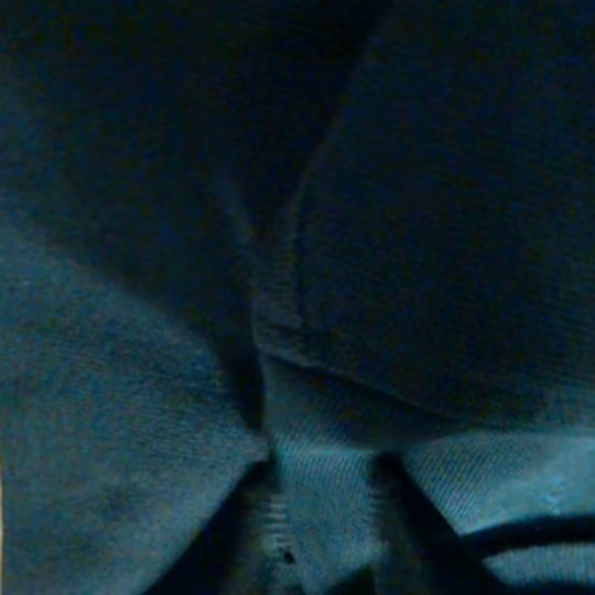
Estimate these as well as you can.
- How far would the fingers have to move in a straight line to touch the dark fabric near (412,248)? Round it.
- roughly 5cm
